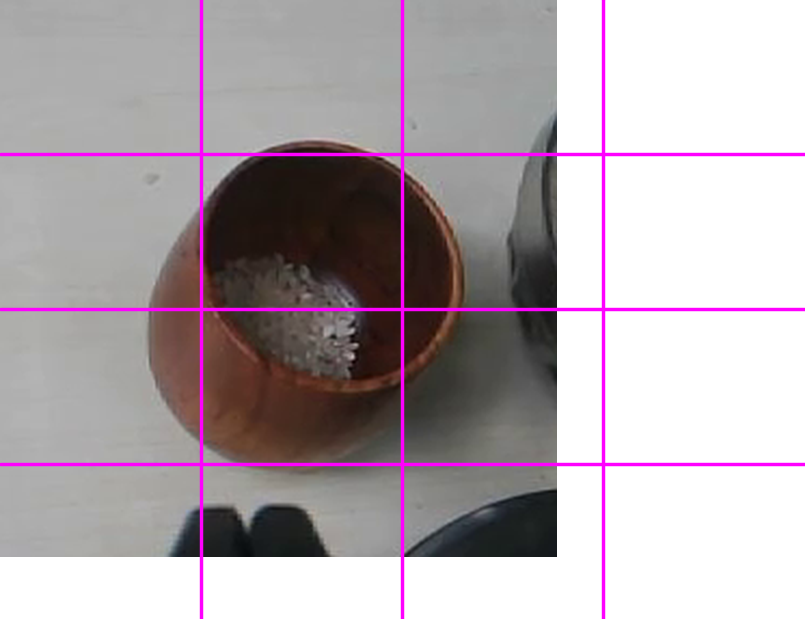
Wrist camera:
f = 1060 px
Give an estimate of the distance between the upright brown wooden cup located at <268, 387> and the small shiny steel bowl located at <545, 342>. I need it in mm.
~96 mm
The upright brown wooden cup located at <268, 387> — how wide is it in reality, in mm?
I'd estimate 85 mm.
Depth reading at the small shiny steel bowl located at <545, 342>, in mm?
Somewhere near 295 mm.
